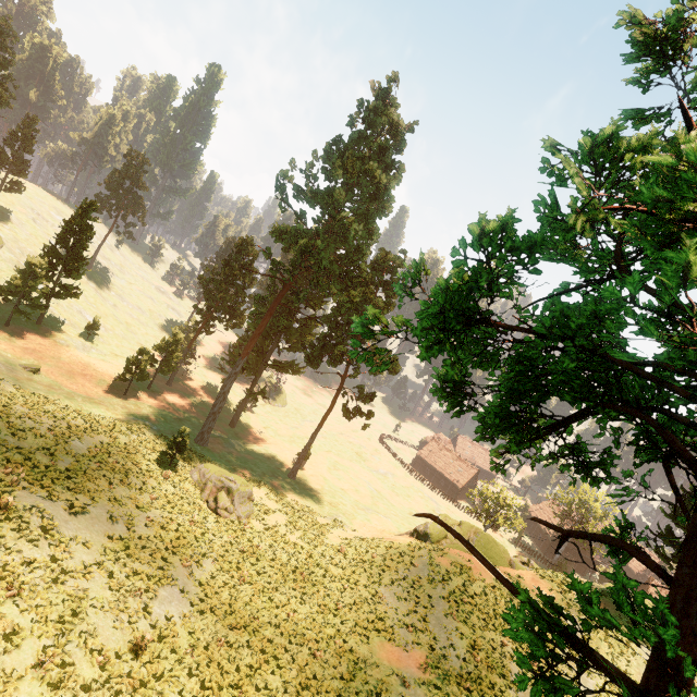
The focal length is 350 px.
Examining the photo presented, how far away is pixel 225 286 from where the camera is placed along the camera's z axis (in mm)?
47656

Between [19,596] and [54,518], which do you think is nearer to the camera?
[19,596]

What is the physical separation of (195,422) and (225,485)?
19.3 m

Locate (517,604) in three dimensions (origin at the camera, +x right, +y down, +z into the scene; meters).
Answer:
(11.91, 18.03, 24.50)

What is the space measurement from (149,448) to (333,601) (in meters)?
19.7

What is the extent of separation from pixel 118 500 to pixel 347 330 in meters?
25.4

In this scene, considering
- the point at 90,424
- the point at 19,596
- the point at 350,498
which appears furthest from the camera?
the point at 350,498

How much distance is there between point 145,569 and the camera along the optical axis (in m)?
16.3

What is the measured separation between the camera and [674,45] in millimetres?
5258

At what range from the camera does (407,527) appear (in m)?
45.1

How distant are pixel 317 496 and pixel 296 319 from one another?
23058 millimetres

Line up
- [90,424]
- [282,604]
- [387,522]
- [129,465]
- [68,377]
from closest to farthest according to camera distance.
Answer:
[282,604] < [129,465] < [90,424] < [68,377] < [387,522]

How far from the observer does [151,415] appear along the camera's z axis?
128 ft

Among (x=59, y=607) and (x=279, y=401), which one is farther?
(x=279, y=401)

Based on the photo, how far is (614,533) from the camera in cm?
714

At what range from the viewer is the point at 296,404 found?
7825 cm

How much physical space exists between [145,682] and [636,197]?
17.9 metres

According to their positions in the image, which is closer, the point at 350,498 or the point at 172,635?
the point at 172,635

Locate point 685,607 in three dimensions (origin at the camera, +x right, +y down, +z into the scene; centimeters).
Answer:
(399, 306, 412)

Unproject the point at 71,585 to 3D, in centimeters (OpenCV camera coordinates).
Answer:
(-1017, 869, 1279)

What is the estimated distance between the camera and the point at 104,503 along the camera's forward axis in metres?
19.0

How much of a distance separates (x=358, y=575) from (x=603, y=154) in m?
27.1

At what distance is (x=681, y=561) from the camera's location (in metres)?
4.34
